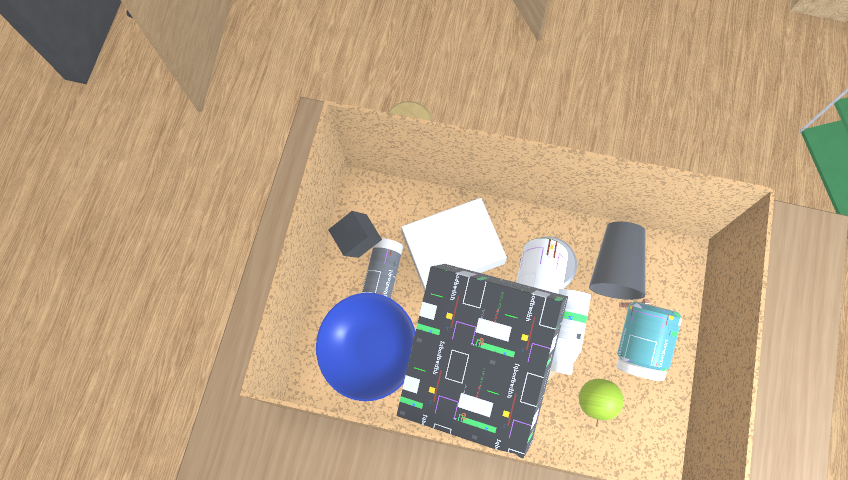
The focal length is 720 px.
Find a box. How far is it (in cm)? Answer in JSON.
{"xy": [454, 240], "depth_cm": 109.4}
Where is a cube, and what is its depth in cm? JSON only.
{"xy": [354, 234], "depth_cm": 105.7}
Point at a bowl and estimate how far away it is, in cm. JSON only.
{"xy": [365, 346], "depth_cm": 105.1}
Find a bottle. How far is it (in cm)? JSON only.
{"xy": [571, 331], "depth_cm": 93.7}
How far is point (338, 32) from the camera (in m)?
2.33
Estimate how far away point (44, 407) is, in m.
2.00
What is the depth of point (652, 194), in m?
1.01
